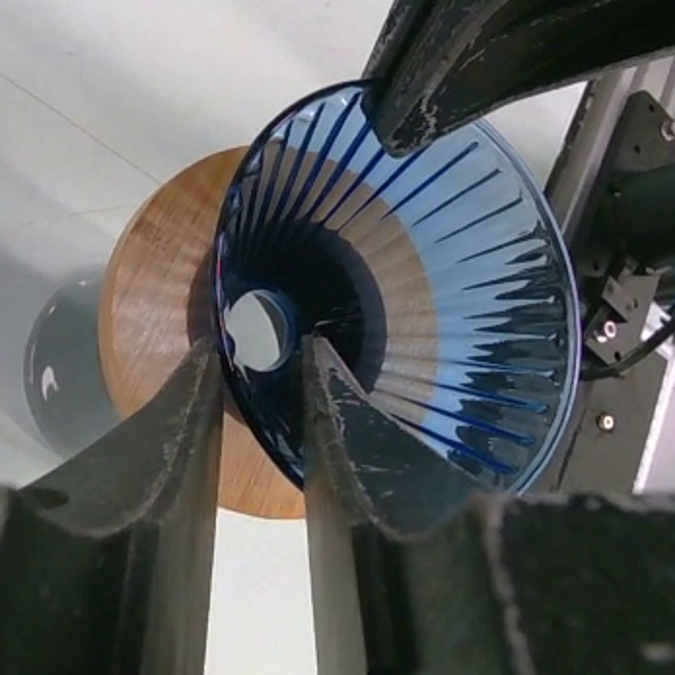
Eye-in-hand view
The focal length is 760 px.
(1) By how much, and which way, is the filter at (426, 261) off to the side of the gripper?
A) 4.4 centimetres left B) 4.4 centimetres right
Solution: B
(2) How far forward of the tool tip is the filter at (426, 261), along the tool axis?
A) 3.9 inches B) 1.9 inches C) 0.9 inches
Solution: B
